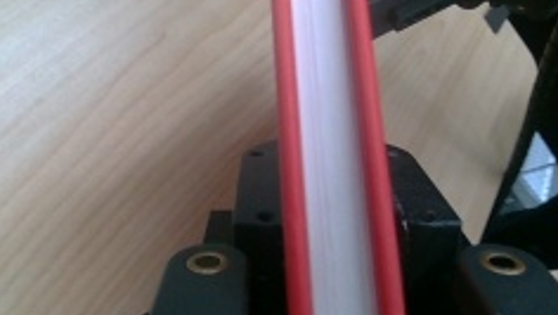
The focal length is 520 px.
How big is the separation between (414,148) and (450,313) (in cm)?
30.6

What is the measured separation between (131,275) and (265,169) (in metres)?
0.15

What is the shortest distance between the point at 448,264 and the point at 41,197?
0.18 metres

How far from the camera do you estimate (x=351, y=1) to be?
77mm

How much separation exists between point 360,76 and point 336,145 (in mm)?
10

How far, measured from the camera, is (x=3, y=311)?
194 millimetres

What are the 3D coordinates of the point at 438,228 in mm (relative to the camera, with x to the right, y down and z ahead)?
(25, 11, 81)

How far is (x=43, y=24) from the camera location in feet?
0.78

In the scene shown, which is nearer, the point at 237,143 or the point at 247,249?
the point at 247,249

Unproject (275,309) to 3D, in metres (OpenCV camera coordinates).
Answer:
(-0.001, 0.025, 0.085)

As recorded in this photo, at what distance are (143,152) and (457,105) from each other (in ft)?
0.91

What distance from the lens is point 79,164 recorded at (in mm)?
228

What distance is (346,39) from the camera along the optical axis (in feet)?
0.25

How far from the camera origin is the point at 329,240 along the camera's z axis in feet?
0.22

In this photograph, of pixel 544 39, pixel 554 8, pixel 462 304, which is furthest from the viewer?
pixel 544 39

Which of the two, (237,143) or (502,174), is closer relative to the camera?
(237,143)

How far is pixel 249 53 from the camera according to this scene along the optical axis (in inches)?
12.06

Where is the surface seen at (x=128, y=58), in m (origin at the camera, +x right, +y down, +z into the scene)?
(-0.075, -0.050, 0.259)

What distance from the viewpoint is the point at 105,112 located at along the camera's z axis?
0.24 m

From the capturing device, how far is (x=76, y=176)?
8.91 inches

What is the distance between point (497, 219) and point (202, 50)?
302 millimetres

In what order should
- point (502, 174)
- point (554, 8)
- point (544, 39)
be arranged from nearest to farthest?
1. point (554, 8)
2. point (502, 174)
3. point (544, 39)

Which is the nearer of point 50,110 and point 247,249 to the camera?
point 247,249
